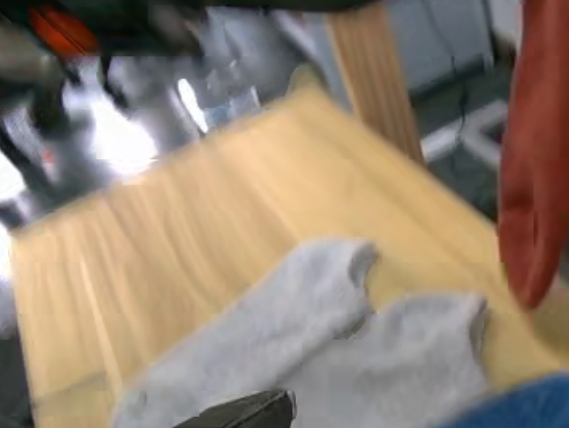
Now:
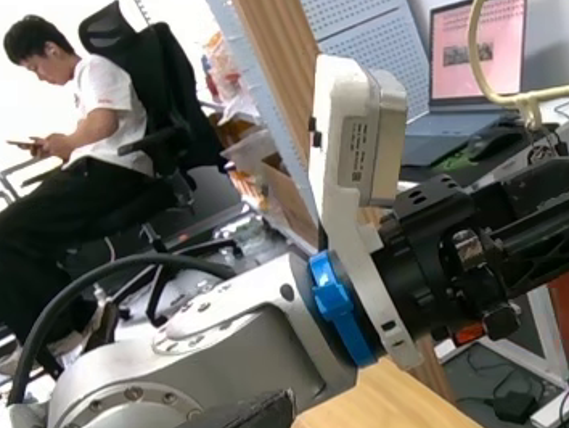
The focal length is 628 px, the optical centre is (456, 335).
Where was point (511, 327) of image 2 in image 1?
moved
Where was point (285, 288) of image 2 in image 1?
out of view
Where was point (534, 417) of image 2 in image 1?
hidden
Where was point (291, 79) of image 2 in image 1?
out of view
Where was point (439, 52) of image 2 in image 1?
out of view
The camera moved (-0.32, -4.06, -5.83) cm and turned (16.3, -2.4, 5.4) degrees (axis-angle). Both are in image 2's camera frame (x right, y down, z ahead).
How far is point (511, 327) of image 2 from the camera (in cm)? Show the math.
Match in image 1: it moved, so can't triangulate
Depth ~ 25.7 cm
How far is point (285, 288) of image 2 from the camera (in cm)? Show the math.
Match in image 1: out of view, so can't triangulate
Depth ~ 24.1 cm
